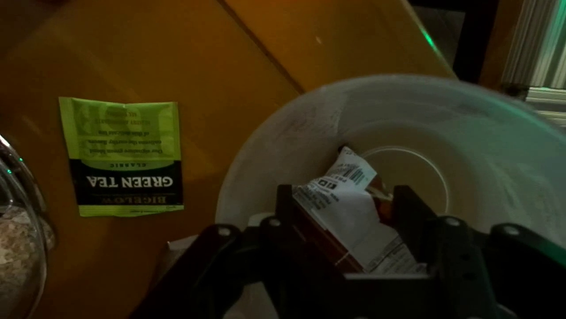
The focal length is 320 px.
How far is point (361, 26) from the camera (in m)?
0.200
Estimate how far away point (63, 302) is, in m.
0.231
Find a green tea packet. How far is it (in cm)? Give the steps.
Location: (121, 155)
Edge pixels: (118, 103), (125, 217)
Apparent span = √((125 − 118)² + (217 − 103)²) = 114 px
True span ≈ 7.5 cm
Distance = focal length × true span / apparent span = 320 × 7.5 / 114 = 21.1 cm
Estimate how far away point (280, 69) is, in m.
0.202
